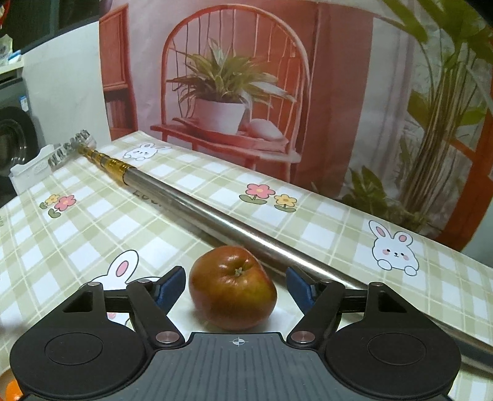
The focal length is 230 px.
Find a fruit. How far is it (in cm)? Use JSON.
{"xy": [230, 286], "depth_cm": 14.2}
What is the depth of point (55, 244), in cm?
22.3
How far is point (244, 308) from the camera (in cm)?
14.0
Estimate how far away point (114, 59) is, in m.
0.546
